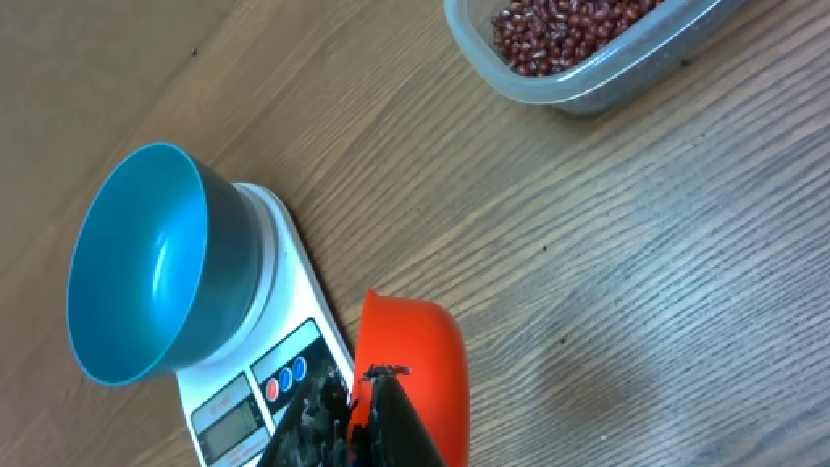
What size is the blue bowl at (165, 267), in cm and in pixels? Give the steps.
Real size ≈ 16.0 cm
Edges: (106, 383), (212, 172)
Size in the image = √((212 - 106)² + (383 - 172)²) = 236 px
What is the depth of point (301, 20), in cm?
48.3
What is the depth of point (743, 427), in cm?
22.5
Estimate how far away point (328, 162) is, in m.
0.415
